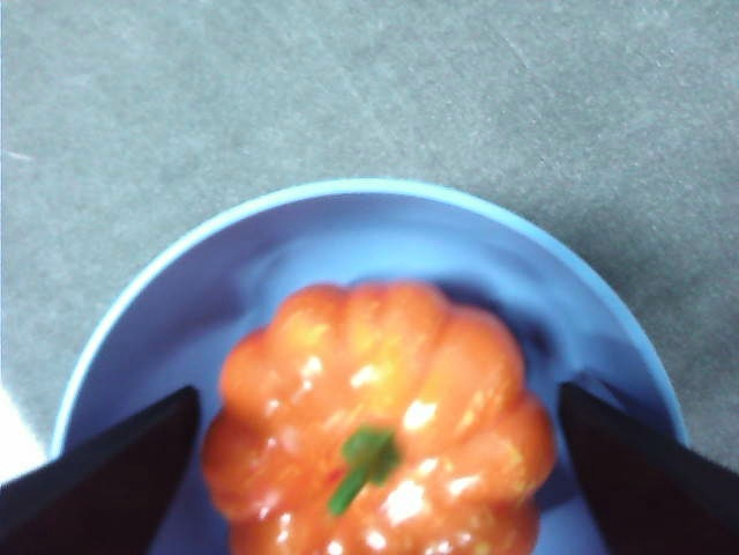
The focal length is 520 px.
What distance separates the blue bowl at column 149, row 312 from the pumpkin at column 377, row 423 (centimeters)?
5.7 centimeters
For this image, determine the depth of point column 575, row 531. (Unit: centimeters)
13.4 centimeters
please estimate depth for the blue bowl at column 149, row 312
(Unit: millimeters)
118 millimeters
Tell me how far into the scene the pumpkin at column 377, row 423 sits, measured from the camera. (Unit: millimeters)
107 millimeters
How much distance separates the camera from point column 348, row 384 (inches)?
4.2 inches
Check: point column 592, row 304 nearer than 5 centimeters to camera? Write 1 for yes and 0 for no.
0
